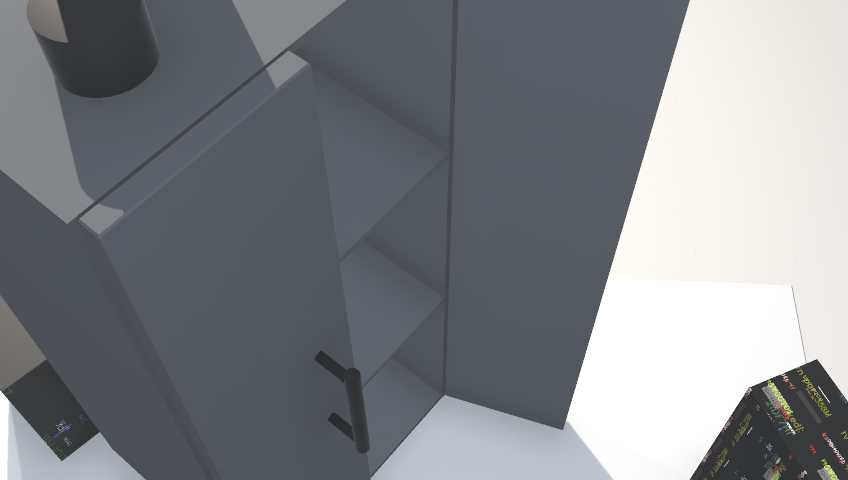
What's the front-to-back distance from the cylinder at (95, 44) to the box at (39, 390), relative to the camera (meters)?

~0.451 m

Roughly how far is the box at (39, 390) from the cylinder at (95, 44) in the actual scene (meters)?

~0.539 m

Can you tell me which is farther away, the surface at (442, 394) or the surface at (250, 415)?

the surface at (442, 394)

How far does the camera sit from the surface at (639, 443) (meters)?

~0.956 m

